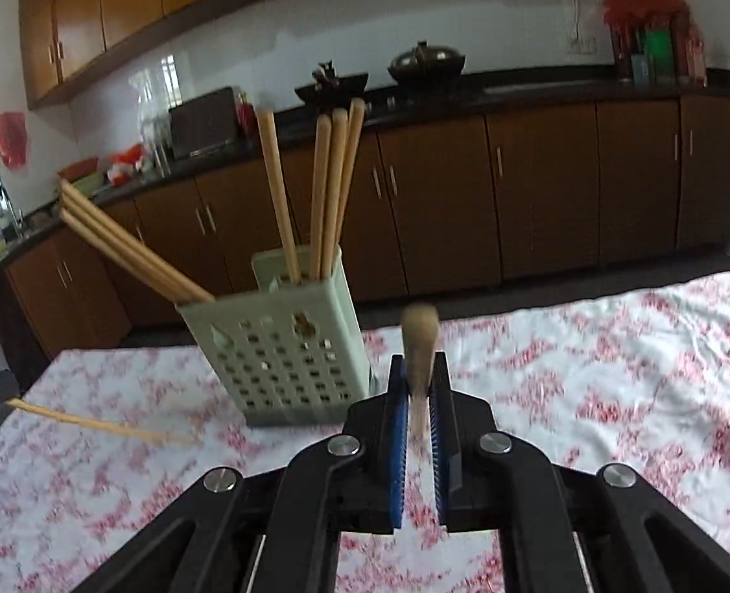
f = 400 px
<question>From the camera's point of view, is pixel <189, 27> more than 100 inches away?</question>
<answer>Nope</answer>
<question>From the camera's point of view, is pixel <645, 403> more than 23 inches away?</question>
<answer>Nope</answer>
<question>From the camera's point of view, is pixel <614, 148> more than 30 inches away?</question>
<answer>Yep</answer>
<question>From the camera's point of view, is pixel <292, 262> more than 5 inches away?</question>
<answer>Yep</answer>
<question>From the camera's point of view, is pixel <413, 202> more than 100 inches away?</question>
<answer>Nope</answer>
<question>From the camera's point of view, is pixel <347, 440> more than 7 inches away?</question>
<answer>Nope</answer>
